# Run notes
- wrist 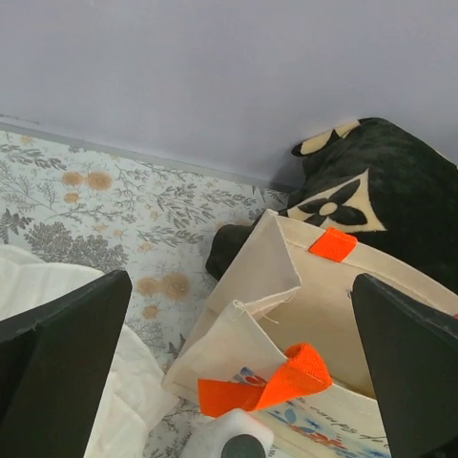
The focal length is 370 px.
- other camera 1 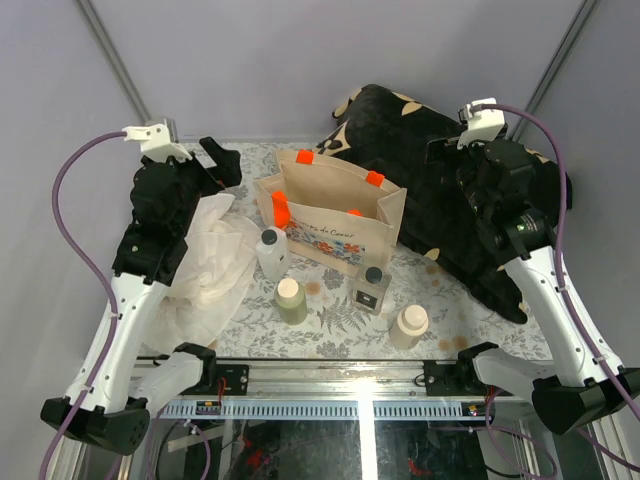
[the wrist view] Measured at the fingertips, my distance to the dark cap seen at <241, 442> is 21.3 centimetres.
